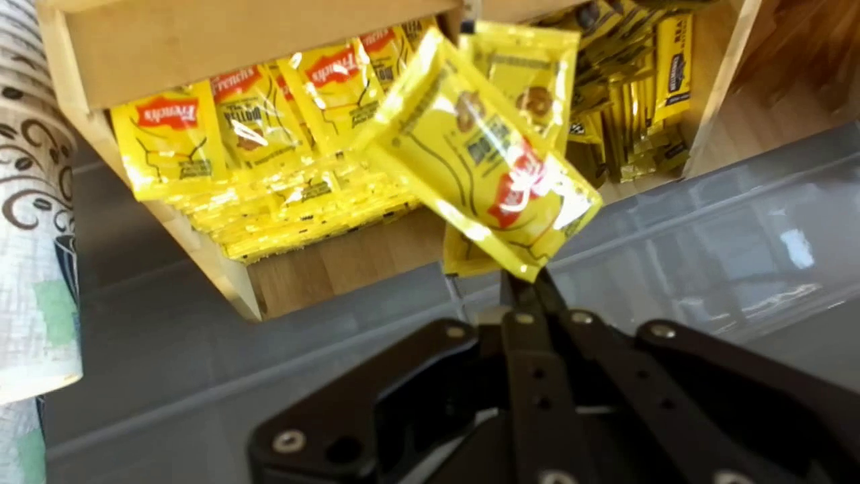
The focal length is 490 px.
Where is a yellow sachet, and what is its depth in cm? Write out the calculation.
Position in the image: (165, 125)
Edge pixels: (158, 94), (184, 194)
Size in pixels = √((184 − 158)² + (194 − 94)²) = 103 px
Actual size ≈ 4.1 cm
Depth = focal length × actual size / size in pixels = 490 × 4.1 / 103 = 19.5 cm
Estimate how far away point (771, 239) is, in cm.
42.9
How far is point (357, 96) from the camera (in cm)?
22.0
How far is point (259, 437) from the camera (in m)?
0.085
